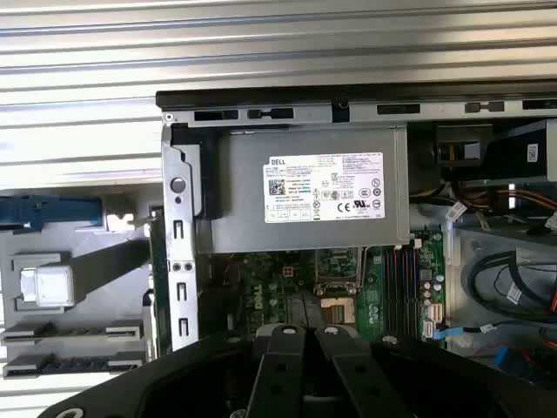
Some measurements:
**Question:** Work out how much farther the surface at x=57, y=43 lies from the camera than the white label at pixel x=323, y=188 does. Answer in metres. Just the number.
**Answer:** 0.146

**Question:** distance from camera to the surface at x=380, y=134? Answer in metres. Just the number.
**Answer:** 0.222

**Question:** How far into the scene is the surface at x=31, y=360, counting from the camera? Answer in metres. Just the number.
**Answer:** 0.366

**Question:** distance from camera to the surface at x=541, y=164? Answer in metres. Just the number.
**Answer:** 0.227

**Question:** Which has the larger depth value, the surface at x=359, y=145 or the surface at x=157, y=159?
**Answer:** surface at x=157, y=159

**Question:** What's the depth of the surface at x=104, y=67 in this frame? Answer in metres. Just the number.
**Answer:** 0.370

